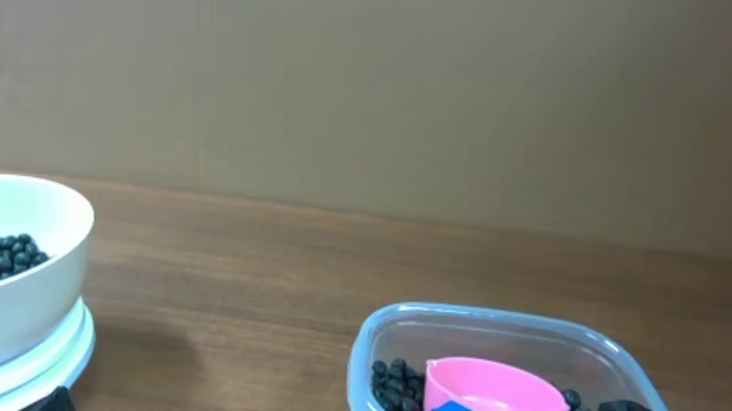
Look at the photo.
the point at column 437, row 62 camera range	577 millimetres.
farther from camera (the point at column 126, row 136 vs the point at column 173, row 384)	The point at column 126, row 136.
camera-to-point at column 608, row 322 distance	484 millimetres.
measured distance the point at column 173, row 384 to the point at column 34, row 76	443 millimetres.
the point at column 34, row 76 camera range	602 millimetres.
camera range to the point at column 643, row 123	591 millimetres.
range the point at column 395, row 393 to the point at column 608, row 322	270 millimetres.
